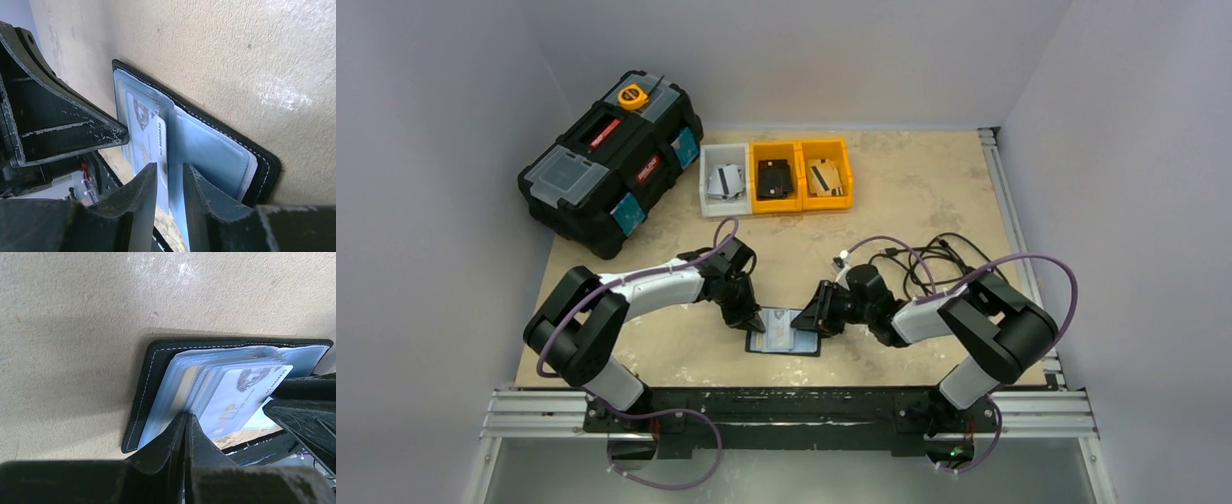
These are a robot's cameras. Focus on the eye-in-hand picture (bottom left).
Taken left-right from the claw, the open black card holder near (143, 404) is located 2 cm left.
